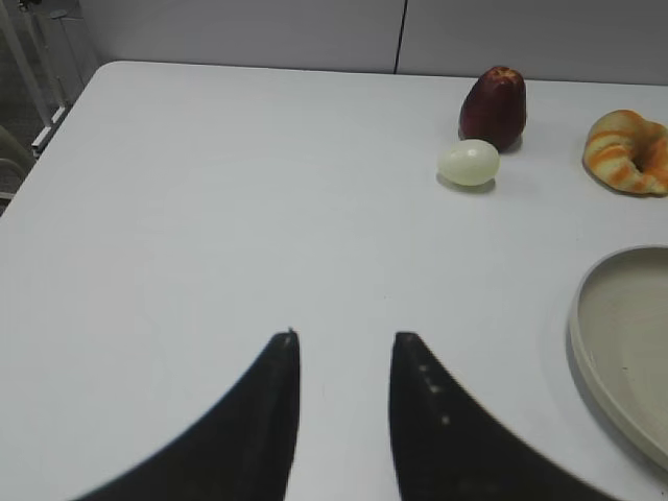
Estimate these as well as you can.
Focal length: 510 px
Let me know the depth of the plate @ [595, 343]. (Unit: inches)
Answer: 15 in
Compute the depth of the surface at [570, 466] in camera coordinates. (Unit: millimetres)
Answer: 324 mm
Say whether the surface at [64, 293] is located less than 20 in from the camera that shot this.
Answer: yes
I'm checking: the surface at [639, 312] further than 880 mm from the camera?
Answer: no
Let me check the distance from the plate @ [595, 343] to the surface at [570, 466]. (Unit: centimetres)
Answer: 9 cm
